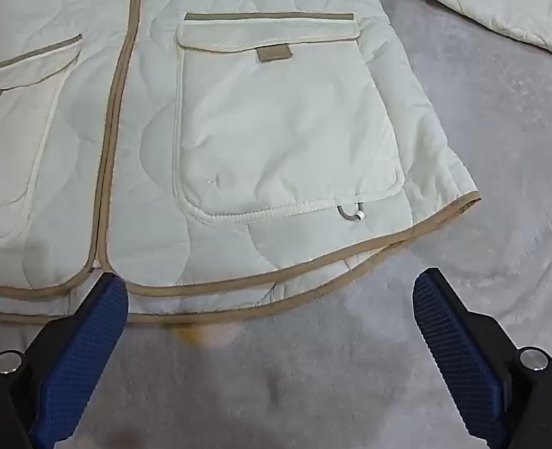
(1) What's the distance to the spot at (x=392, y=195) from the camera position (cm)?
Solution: 27 cm.
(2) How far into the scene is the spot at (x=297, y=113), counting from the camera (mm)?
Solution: 281 mm.
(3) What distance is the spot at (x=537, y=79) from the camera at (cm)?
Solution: 34 cm.
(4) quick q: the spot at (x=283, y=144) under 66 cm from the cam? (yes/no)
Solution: Yes.
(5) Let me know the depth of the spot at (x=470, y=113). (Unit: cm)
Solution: 32 cm.
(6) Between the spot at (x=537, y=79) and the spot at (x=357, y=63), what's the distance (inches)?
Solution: 8 in.
